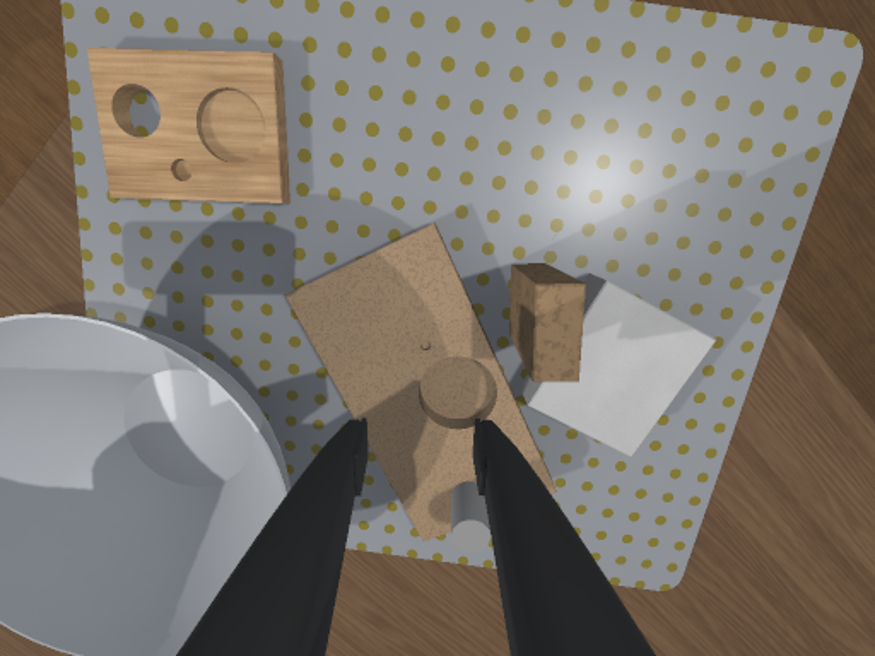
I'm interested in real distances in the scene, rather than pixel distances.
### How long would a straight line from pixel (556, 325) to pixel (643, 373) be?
80mm

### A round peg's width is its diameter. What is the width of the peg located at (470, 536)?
20mm

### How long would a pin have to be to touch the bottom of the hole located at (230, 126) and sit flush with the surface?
4mm

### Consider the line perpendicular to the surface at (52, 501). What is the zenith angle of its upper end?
54°

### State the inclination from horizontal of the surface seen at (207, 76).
0°

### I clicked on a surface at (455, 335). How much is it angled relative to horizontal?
0°

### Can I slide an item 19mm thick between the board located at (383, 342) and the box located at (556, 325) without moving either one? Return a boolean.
false

